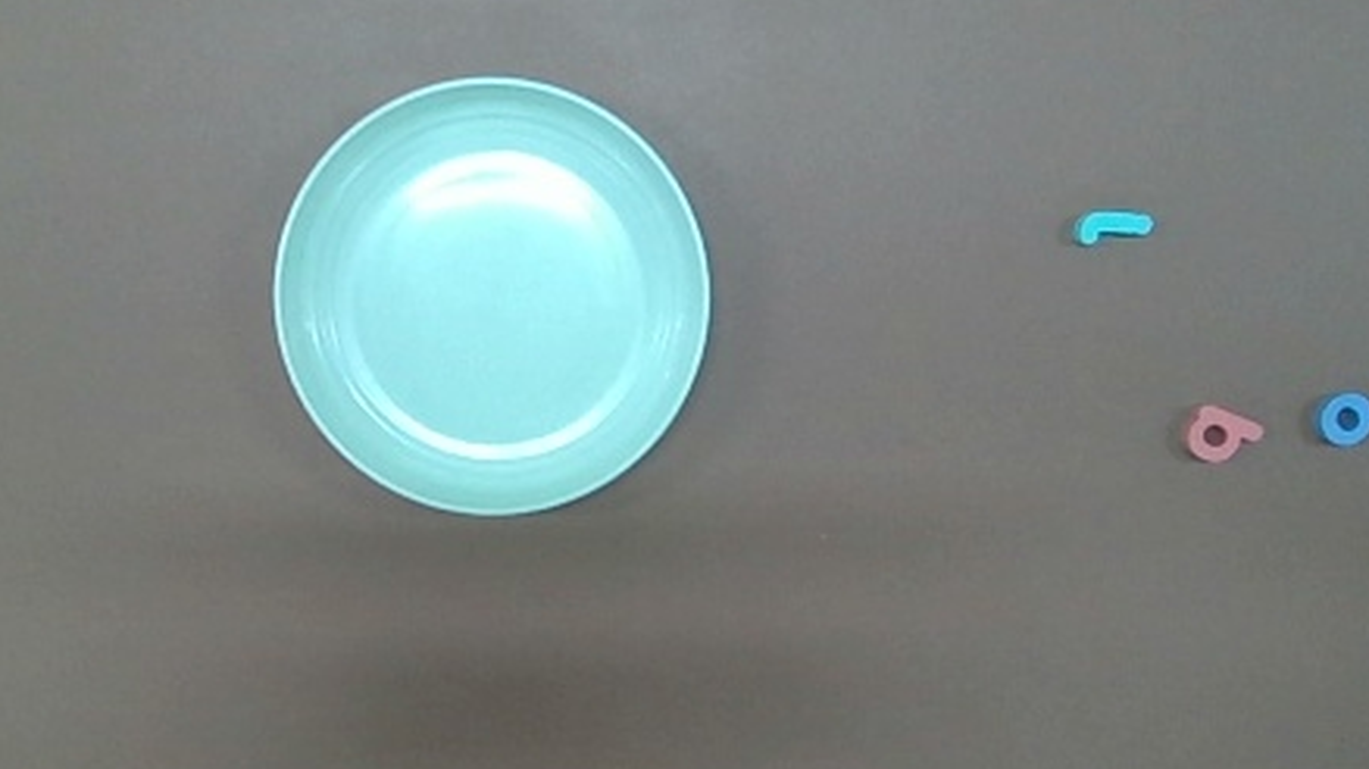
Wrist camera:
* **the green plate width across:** 7.8 inches
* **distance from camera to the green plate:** 22.5 inches
